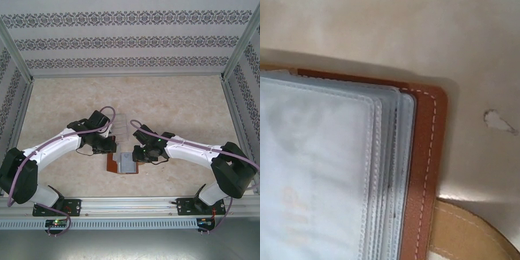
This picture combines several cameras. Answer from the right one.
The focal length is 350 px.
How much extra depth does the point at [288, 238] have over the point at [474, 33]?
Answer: 2.6cm behind.
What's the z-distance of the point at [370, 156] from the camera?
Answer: Somewhere near 11.9cm.
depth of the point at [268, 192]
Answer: I'd say 13.5cm.
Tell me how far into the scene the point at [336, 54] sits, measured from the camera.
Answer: Its depth is about 12.8cm.
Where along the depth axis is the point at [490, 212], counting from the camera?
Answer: The depth is 12.2cm.
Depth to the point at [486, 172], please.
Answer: Looks like 11.9cm.
